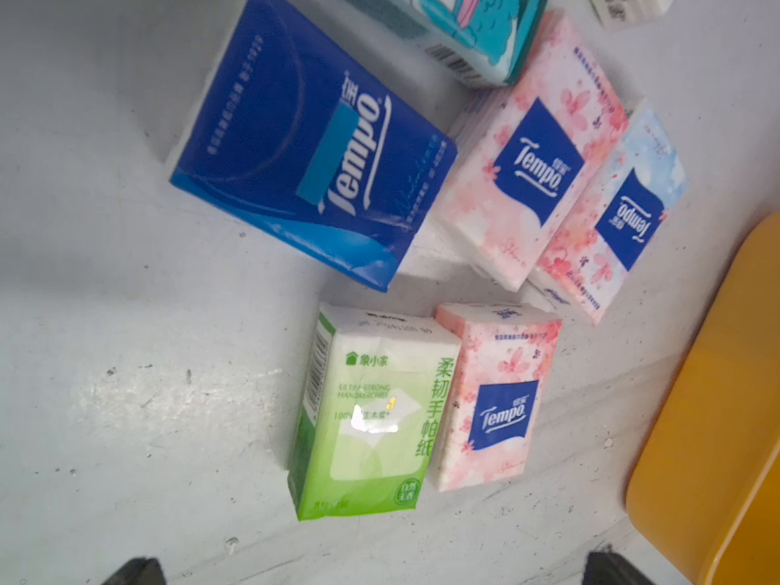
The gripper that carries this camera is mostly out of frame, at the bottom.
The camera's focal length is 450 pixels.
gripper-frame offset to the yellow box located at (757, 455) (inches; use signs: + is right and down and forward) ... 8.0, 2.8, 4.3
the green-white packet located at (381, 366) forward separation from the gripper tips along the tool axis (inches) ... 2.7
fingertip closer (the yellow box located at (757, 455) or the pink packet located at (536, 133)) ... pink packet
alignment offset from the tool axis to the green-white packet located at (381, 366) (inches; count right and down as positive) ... 0.4, -0.2
